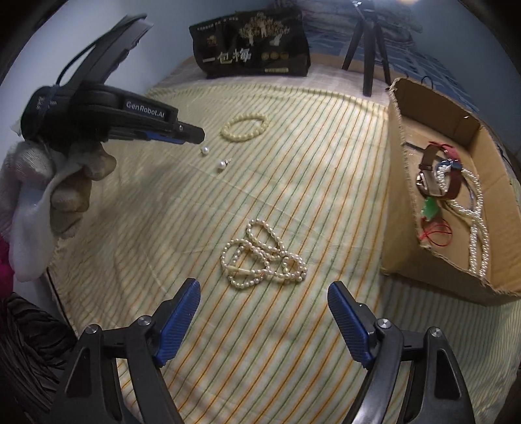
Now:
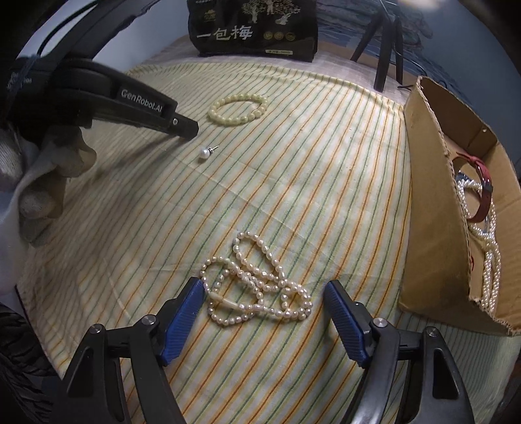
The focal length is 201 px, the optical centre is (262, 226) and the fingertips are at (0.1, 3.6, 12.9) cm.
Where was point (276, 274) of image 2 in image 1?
[278, 247]
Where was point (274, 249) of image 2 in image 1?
[277, 230]
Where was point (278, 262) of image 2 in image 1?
[280, 238]
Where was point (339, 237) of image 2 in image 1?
[327, 219]
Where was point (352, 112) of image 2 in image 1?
[340, 120]
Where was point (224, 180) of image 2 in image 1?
[238, 184]
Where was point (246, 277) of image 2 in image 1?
[257, 250]
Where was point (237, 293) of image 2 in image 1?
[250, 263]
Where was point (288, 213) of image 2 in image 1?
[287, 204]
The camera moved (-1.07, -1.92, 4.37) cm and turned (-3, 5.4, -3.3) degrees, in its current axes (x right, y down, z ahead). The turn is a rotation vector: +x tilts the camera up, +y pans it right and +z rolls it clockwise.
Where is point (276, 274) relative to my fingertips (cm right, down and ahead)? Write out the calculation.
Match in image 1: (278, 247)
Lens distortion: small
Corrected for the turn = (278, 247) rotated by (3, -5.4, 3.3) degrees = (258, 237)
Shift in y = 237 - 274 = -37 px
Pixels from centre = 237 - 226 = 11 px
Depth = (focal length * move down - pixels from centre * move ahead) / shift = (201 * (-1.92) - 11 * 4.37) / (-37) = (-385.92 - 48.07) / (-37) = -433.99 / (-37) = 11.7 cm
Right of the camera = (x - centre x) * depth / focal length = (276 - 262) * 11.7 / 201 = 0.8 cm
Down from the camera = (y - centre y) * depth / focal length = (274 - 226) * 11.7 / 201 = 2.8 cm
Offset = (right, down, depth) - fingertips = (0.8, 2.8, 11.7) - (0.1, 3.6, 12.9) = (0.7, -0.8, -1.2) cm
Would closing now pinch that exact spot? maybe
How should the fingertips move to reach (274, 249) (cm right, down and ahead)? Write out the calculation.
Match in image 1: (277, 230)
Lens distortion: small
Corrected for the turn = (277, 230) rotated by (3, -5.4, 3.3) degrees = (258, 220)
Shift in y = 220 - 249 = -29 px
Pixels from centre = 220 - 226 = -6 px
Depth = (focal length * move down - pixels from centre * move ahead) / shift = (201 * (-1.92) - (-6) * 4.37) / (-29) = (-385.92 - (-26.22)) / (-29) = -359.7 / (-29) = 12.4 cm
Right of the camera = (x - centre x) * depth / focal length = (274 - 262) * 12.4 / 201 = 0.7 cm
Down from the camera = (y - centre y) * depth / focal length = (249 - 226) * 12.4 / 201 = 1.4 cm
Offset = (right, down, depth) - fingertips = (0.7, 1.4, 12.4) - (0.1, 3.6, 12.9) = (0.6, -2.2, -0.5) cm
Would closing now pinch that exact spot? no
